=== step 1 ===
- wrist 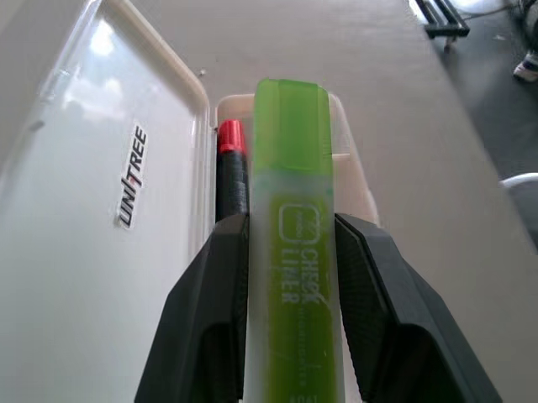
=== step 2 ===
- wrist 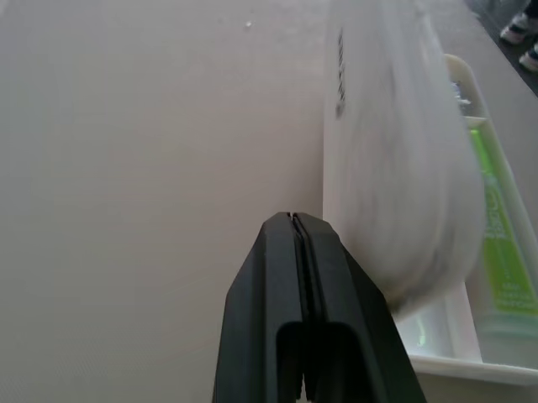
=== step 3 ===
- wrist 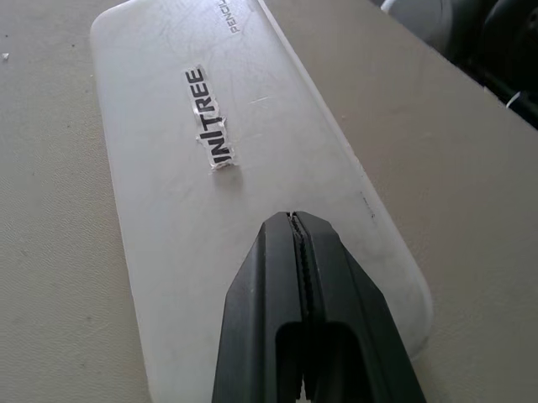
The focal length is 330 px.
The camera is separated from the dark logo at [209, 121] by 0.123 meters.
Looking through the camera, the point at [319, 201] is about 0.106 meters away.
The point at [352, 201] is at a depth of 0.106 meters.
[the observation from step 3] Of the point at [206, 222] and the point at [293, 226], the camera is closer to the point at [293, 226].
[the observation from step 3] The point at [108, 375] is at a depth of 0.110 meters.
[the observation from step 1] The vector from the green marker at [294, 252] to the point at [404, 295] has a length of 0.028 meters.
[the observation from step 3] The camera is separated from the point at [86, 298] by 0.125 meters.
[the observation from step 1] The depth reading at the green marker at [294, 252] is 0.082 meters.
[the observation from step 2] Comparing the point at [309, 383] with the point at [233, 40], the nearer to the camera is the point at [309, 383].
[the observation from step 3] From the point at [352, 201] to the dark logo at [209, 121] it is 0.059 meters.
